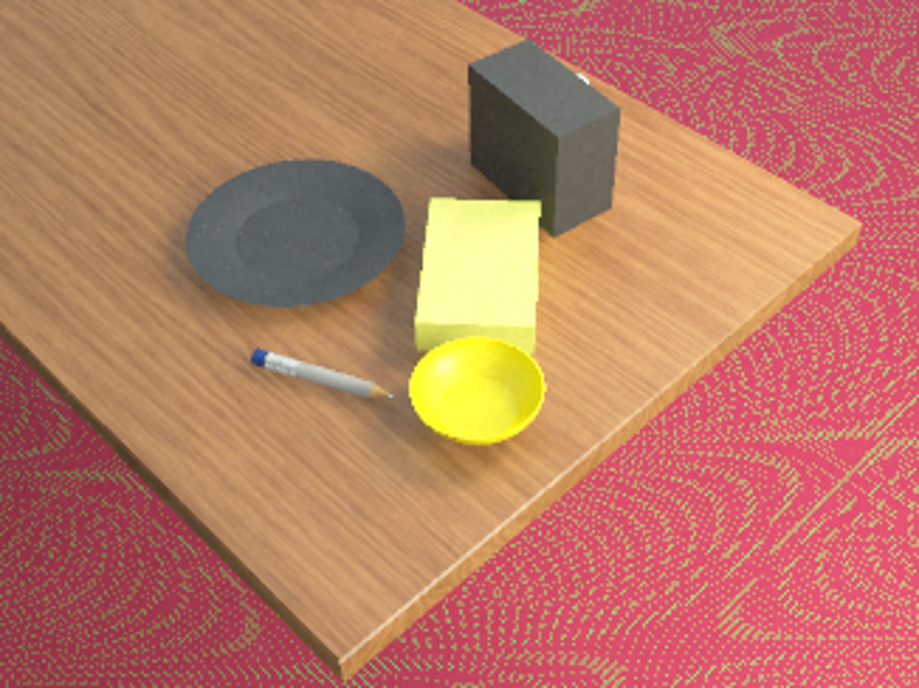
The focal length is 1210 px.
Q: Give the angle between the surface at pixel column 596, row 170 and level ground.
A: 90°.
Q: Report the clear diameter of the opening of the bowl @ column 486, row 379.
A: 0.101 meters.
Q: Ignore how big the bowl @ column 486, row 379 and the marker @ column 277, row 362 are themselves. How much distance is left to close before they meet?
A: 0.023 meters.
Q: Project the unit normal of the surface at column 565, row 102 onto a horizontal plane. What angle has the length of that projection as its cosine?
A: 90°.
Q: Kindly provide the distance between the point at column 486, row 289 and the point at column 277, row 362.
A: 0.182 meters.
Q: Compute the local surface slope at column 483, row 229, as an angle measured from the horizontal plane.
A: 0°.
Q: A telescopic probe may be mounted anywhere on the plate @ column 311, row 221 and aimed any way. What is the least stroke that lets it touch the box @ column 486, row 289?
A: 0.022 meters.
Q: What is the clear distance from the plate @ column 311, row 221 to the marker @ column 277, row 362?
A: 0.044 meters.
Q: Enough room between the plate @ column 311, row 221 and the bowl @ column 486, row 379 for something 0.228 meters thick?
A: Nope.
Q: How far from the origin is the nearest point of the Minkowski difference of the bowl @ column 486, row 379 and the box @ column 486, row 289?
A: 0.012 meters.
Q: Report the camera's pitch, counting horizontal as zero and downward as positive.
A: 47°.
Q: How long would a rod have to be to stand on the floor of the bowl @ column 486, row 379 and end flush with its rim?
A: 0.026 meters.
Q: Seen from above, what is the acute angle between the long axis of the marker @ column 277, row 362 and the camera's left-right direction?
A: 22°.
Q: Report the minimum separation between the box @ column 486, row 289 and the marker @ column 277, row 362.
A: 0.053 meters.
